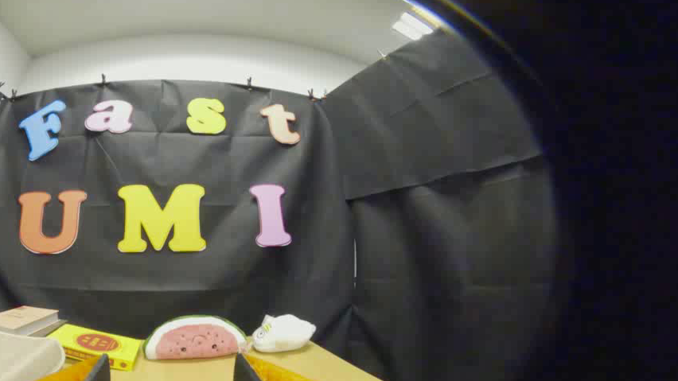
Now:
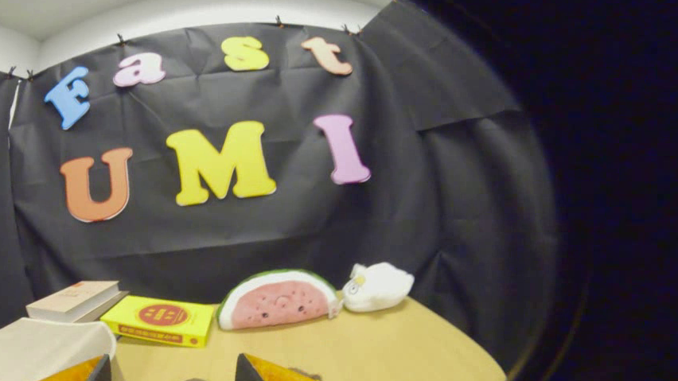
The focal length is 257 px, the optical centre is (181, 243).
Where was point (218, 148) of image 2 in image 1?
[161, 205]
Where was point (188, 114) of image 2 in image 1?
[142, 170]
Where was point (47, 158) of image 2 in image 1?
[9, 184]
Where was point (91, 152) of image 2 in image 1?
[50, 188]
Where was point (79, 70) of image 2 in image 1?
[58, 104]
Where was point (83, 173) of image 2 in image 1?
[39, 206]
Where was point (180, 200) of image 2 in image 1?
[121, 247]
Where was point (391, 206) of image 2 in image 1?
[310, 266]
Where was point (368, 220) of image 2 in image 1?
[283, 279]
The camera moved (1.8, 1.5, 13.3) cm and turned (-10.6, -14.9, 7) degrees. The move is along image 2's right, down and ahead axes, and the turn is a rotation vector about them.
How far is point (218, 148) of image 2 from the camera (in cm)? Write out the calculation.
Same point in image 1: (161, 205)
Lens distortion: too large to triangulate
Depth by eye ≈ 87.1 cm
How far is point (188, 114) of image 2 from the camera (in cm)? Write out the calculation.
Same point in image 1: (142, 170)
Lens distortion: too large to triangulate
Depth by eye ≈ 88.5 cm
